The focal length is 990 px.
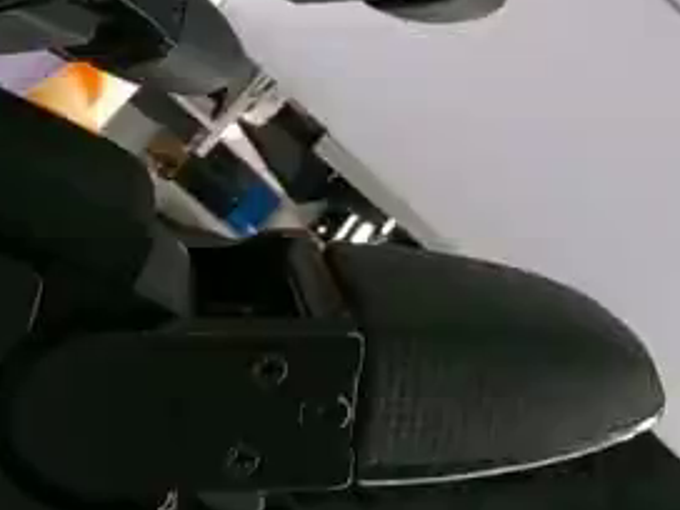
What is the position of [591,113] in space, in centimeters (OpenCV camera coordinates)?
(16.9, -9.6, 66.3)

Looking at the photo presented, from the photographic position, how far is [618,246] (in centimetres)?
73.5

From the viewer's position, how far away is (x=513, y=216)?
76.8 centimetres

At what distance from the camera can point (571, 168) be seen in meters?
0.707

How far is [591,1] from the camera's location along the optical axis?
603 millimetres

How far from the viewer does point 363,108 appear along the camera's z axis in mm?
772

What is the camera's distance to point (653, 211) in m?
0.695

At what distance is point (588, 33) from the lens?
620 millimetres

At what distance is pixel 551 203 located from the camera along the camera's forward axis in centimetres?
73.9

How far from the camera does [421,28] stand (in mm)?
686
